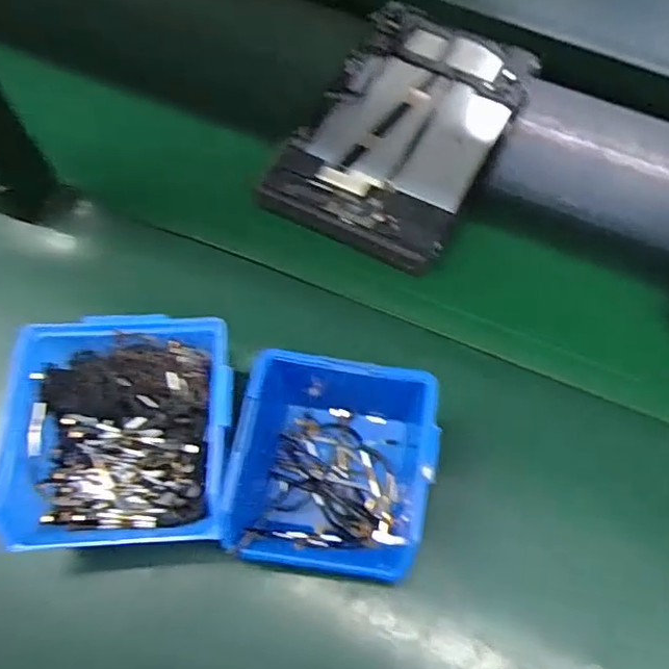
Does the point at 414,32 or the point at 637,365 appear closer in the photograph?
the point at 637,365

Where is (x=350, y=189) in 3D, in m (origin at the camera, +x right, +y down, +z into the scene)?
(0.014, -0.117, 0.520)

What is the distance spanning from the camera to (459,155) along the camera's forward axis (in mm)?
532

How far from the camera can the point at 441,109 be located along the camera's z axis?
560 mm

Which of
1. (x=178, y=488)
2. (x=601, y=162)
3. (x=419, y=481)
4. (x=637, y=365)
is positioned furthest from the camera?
(x=601, y=162)

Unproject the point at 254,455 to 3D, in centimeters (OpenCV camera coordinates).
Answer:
(-4.9, 7.5, 39.2)

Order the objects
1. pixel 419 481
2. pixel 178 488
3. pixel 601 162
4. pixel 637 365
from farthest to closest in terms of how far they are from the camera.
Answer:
1. pixel 601 162
2. pixel 637 365
3. pixel 178 488
4. pixel 419 481

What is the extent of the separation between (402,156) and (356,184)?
51mm

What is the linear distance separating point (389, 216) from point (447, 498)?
228 mm

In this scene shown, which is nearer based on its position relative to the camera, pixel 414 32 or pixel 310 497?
pixel 310 497

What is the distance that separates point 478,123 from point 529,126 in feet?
0.166

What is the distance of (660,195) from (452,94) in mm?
203

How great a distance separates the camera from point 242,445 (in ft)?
1.243

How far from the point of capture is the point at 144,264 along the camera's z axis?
50.0 cm

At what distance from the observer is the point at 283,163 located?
541 millimetres

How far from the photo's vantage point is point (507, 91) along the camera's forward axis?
564mm

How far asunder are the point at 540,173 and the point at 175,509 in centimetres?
40.4

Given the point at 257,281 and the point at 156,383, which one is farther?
the point at 257,281

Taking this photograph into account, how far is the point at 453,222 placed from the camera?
0.504 metres

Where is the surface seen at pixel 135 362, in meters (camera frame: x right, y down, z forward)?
(-0.128, 0.019, 0.421)

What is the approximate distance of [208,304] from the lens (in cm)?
48.2

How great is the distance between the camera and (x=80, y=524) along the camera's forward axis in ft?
1.292

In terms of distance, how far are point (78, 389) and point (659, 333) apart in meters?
0.425
